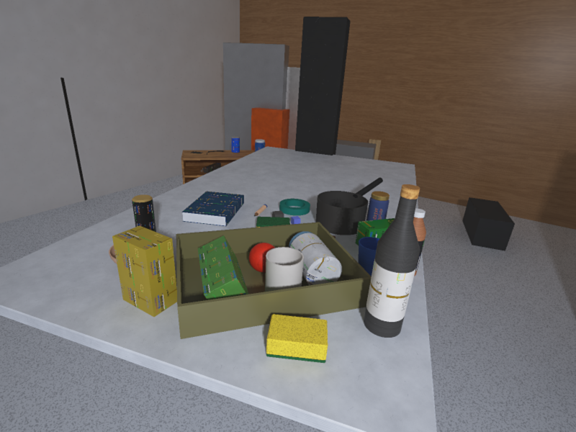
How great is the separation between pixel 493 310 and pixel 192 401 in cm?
180.3

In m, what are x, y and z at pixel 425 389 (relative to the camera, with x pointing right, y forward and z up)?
(0.227, 0.548, -0.288)

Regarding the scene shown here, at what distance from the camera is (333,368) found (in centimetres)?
57.9

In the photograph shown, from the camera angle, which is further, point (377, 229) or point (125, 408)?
point (125, 408)

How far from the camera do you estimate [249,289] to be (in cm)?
77.0

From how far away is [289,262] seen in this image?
77.8 cm

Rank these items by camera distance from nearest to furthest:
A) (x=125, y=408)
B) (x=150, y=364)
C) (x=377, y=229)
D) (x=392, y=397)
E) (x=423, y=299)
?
(x=392, y=397), (x=150, y=364), (x=423, y=299), (x=377, y=229), (x=125, y=408)

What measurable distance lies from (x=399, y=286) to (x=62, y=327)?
64.4 cm

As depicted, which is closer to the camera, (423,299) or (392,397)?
(392,397)

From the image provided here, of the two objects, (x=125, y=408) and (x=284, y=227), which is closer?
(x=284, y=227)

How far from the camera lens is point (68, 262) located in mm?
840

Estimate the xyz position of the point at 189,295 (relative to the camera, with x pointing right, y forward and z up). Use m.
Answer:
(-0.221, 0.738, -0.177)

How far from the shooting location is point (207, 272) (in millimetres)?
698

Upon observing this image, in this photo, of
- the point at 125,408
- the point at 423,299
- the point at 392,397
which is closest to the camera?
the point at 392,397

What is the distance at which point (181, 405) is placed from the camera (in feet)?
4.451

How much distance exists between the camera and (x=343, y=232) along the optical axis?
1069 millimetres

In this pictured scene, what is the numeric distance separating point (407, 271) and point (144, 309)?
528 mm

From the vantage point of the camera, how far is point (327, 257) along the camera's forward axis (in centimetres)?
75.2

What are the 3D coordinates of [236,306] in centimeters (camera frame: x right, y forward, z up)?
(-9.8, 63.1, -17.2)

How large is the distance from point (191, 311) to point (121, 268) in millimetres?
193

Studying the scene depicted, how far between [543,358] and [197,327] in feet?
6.236

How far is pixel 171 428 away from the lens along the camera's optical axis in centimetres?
126.7

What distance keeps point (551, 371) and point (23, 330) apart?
8.679 ft
